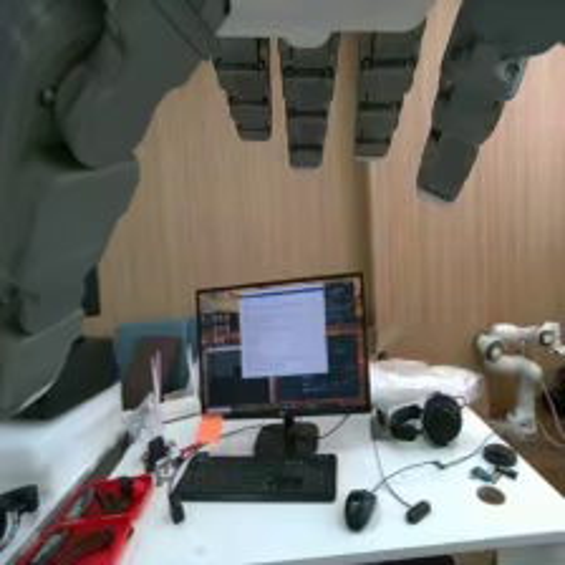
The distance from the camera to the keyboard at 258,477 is 934 mm.
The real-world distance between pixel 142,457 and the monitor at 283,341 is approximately 536 mm.
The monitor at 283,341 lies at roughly 1075 mm from the camera.
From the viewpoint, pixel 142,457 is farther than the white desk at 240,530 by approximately 310 mm.
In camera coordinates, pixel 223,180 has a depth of 2682 mm.
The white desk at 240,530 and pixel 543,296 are 2711 mm apart.
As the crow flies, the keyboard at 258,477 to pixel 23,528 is 598 mm.
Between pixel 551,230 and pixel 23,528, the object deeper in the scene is pixel 551,230.
